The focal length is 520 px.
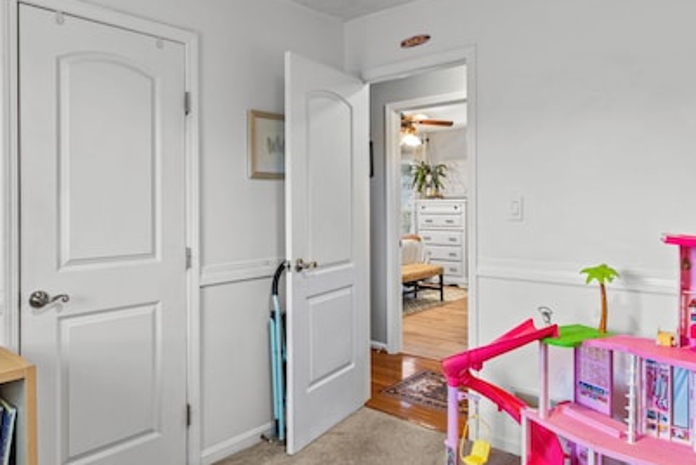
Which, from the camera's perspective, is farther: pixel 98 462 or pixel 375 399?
pixel 375 399

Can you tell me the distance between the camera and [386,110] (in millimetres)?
4365

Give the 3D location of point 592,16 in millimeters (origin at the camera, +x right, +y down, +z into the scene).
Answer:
(1150, -1017, 2321)

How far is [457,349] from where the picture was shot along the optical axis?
445 centimetres

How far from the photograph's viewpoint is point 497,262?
2.72 metres

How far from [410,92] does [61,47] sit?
2.79 metres

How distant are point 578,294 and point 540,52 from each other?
3.92 ft

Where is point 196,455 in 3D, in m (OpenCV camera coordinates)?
(-0.73, 1.07, 2.61)

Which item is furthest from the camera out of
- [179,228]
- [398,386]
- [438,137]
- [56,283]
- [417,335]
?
[438,137]

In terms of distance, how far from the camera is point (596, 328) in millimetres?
2401

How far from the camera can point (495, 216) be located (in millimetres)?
2721

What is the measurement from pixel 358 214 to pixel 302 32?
1.18 metres

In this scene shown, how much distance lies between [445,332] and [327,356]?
2.32 meters

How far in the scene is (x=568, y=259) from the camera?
8.16 feet

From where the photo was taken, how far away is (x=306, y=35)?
3.08 metres

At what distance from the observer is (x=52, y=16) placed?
199 cm

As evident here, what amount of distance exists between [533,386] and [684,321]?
2.88 ft

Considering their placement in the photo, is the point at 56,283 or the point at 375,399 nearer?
the point at 56,283

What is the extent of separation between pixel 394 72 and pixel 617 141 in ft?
4.49

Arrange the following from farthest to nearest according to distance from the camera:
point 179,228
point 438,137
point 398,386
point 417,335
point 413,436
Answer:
point 438,137 → point 417,335 → point 398,386 → point 413,436 → point 179,228

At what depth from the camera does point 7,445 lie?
1736 millimetres

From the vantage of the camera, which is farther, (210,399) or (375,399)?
(375,399)

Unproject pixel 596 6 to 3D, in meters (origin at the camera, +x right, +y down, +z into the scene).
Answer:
(1.16, -1.06, 2.31)
